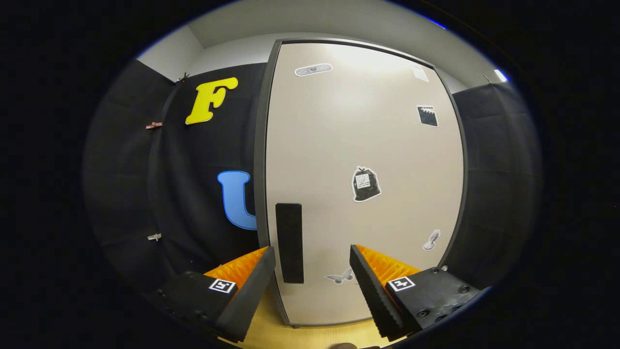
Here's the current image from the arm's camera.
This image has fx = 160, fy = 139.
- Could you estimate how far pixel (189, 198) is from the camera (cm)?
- Depth: 58.1 cm.
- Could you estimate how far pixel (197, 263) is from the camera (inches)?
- Around 23.2 in.
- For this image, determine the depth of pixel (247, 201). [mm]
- Somewhere near 606 mm.
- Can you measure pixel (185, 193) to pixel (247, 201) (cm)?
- Approximately 35.0 cm.
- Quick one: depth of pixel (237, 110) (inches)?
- Pixel (237, 110) sits about 23.4 in away.
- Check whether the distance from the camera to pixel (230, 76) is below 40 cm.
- No.
